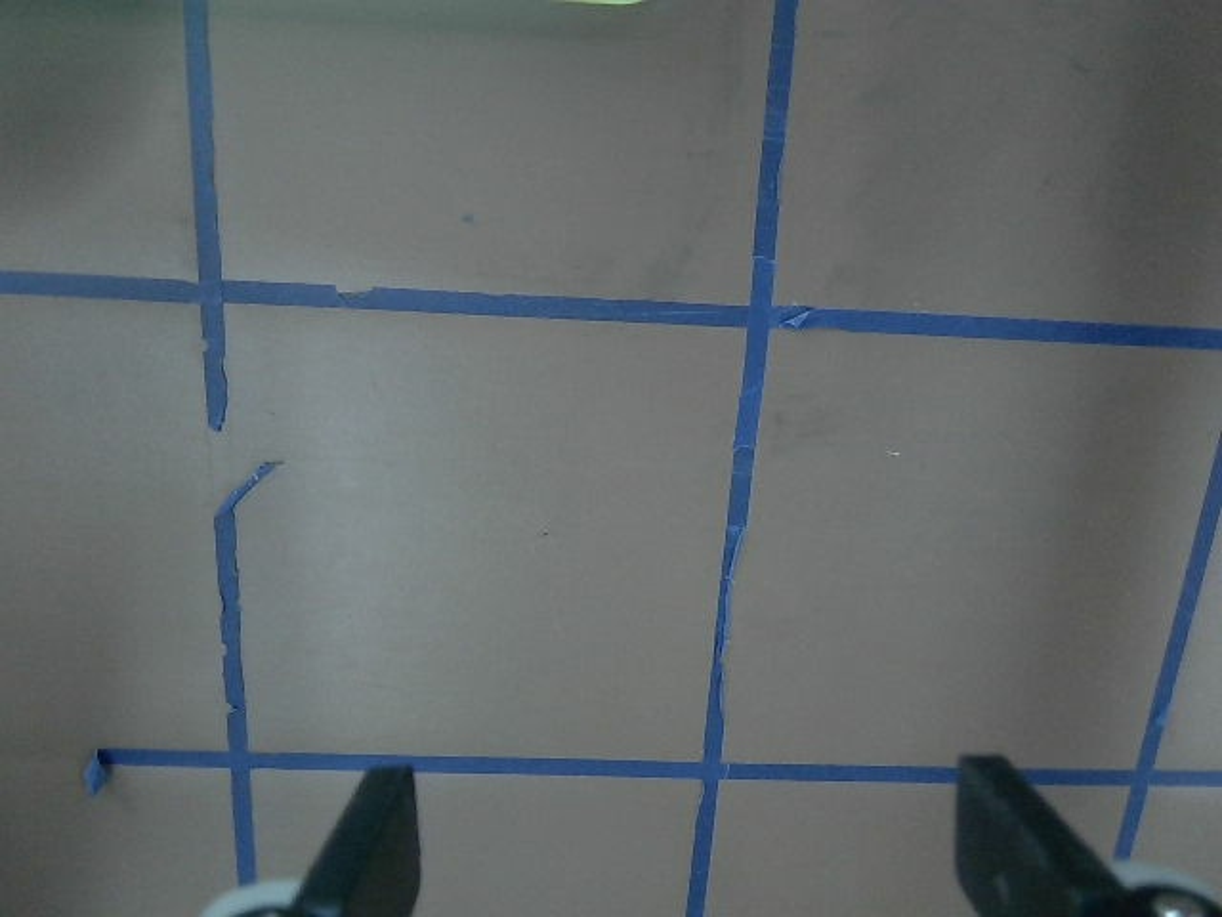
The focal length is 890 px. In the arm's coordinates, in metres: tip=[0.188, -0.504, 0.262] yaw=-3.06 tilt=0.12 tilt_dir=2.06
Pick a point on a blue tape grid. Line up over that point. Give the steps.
Blue tape grid: at (210, 291)
Going straight down, the gripper lands at: (617, 466)
Gap right in the image ≈ -0.177 m
Gap up in the image ≈ 0.087 m
Image right, in the arm's axes = (cos(yaw), sin(yaw)) = (cos(-3.06), sin(-3.06)) = (-0.997, -0.082)
Image up, in the arm's axes = (-sin(yaw), cos(yaw)) = (0.082, -0.997)
Move = gap right · image right + gap up · image up = -0.177 · (-0.997, -0.082) + 0.087 · (0.082, -0.997) = (0.184, -0.072) m
Goal = tip + move = (0.188, -0.504) + (0.184, -0.072) = (0.372, -0.576) m
Distance to move = √(0.184² + (-0.072)²) = 0.198 m
Lined up before the move (within 0.02 m)? 0.198 ≥ 0.02, so no
